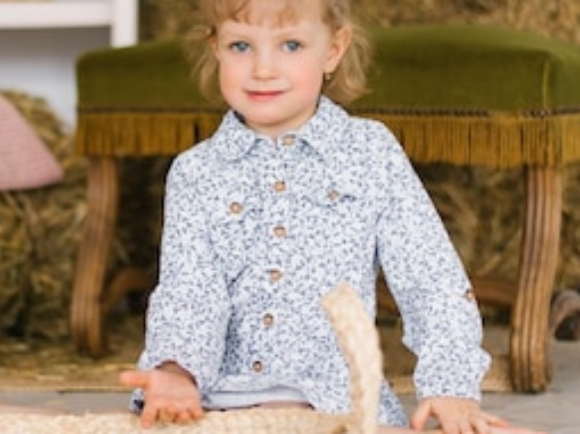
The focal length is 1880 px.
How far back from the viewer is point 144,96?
8.83 ft

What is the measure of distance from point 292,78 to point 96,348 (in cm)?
99

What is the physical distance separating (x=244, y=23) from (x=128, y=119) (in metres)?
0.86

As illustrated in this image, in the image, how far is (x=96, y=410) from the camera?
2.33m

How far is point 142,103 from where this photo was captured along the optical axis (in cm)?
270

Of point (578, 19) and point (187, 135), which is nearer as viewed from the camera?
point (187, 135)

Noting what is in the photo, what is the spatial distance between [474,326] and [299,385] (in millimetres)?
186

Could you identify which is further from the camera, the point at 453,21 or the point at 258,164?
the point at 453,21

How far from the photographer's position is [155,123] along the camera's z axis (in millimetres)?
2684

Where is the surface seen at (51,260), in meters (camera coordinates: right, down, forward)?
(-0.38, 0.07, 3.02)

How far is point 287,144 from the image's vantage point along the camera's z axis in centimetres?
195

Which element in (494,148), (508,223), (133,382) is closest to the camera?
(133,382)

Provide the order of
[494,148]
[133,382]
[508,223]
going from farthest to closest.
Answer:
[508,223] → [494,148] → [133,382]

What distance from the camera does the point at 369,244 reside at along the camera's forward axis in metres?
1.96

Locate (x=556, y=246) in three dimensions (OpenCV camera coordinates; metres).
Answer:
(0.35, 0.04, 2.49)

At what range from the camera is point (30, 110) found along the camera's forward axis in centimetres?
327

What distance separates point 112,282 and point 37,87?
0.86 metres

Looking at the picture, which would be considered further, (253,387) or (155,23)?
(155,23)

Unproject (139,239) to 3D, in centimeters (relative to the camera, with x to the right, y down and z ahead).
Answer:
(-26, 4, 325)

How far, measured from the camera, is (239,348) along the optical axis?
1.96 meters

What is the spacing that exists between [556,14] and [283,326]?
141cm

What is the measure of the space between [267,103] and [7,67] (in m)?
1.83

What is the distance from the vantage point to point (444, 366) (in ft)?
6.04
